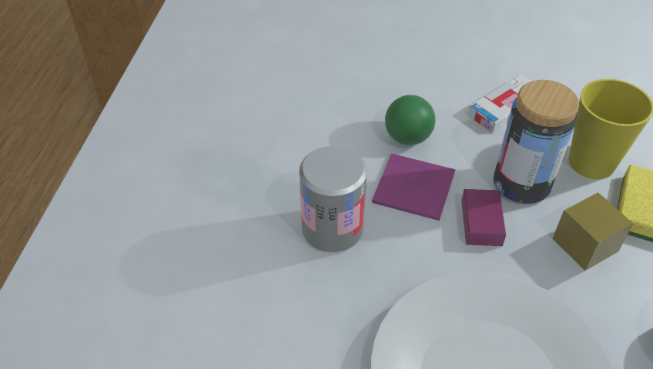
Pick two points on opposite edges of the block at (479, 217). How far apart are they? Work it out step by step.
Physical size ≈ 4.7 cm
Edges: (464, 219), (503, 215)
Apparent size = √((503 - 464)² + (219 - 215)²) = 39 px
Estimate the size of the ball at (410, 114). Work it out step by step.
Physical size ≈ 6.5 cm
Edges: (410, 94), (410, 144)
Apparent size = 144 - 94 = 50 px
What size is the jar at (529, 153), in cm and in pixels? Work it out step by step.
Physical size ≈ 15.4 cm
Edges: (514, 201), (554, 81)
Apparent size = √((554 - 514)² + (201 - 81)²) = 126 px
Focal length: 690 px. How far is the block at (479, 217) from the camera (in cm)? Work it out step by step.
Distance = focal length · physical size / apparent size = 690 · 4.7 / 39 = 83.2 cm
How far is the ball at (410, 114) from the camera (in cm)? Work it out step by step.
Distance = focal length · physical size / apparent size = 690 · 6.5 / 50 = 89.7 cm
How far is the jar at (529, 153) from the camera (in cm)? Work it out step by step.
Distance = focal length · physical size / apparent size = 690 · 15.4 / 126 = 84.3 cm
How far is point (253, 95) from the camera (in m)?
0.997
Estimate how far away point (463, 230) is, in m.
0.833
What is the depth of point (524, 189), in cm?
83.5
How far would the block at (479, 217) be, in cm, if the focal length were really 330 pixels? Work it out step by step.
Distance = focal length · physical size / apparent size = 330 · 4.7 / 39 = 39.8 cm
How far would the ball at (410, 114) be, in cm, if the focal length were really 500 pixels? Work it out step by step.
Distance = focal length · physical size / apparent size = 500 · 6.5 / 50 = 65.0 cm
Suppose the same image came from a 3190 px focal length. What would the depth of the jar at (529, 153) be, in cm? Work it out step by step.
Distance = focal length · physical size / apparent size = 3190 · 15.4 / 126 = 389.9 cm
